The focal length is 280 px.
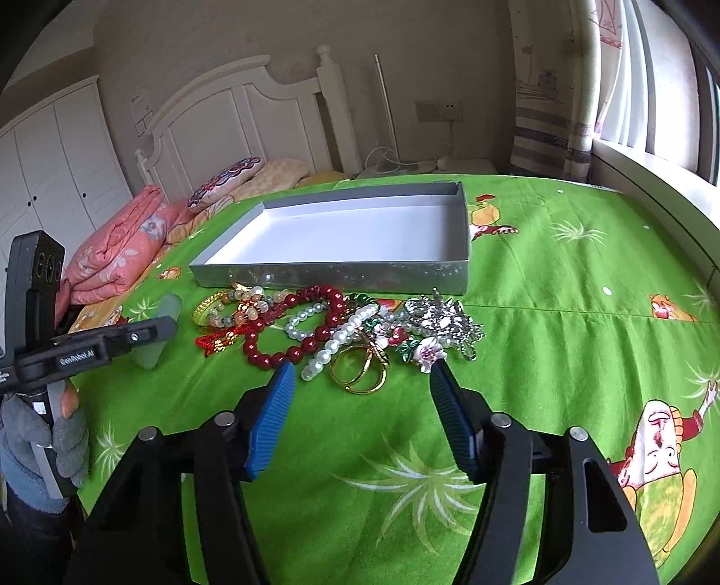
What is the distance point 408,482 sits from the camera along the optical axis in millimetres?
112

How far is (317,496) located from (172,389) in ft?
0.51

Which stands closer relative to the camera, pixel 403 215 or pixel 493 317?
pixel 493 317

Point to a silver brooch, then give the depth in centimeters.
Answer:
(443, 320), 17.4 centimeters

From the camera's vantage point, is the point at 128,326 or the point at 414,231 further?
the point at 414,231

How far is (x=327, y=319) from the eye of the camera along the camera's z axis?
0.628ft

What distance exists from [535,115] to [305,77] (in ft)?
2.88

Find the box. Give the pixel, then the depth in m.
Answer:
[333,272], 0.220 m

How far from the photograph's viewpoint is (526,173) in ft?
2.03

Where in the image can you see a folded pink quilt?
(117, 252)

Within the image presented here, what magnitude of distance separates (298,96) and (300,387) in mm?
1156

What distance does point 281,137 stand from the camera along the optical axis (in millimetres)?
1041

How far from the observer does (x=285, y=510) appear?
0.11m

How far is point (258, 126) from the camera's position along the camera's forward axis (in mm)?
1022

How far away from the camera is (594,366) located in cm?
12.4

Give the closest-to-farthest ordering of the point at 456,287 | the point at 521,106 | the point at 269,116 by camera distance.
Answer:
the point at 456,287, the point at 521,106, the point at 269,116

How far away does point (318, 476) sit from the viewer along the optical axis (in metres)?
0.12

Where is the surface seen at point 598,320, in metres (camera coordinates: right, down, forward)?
(0.171, 0.017, 0.146)

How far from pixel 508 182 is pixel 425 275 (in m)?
0.29

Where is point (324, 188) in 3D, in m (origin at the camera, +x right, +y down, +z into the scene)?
(-0.066, -0.192, 0.461)
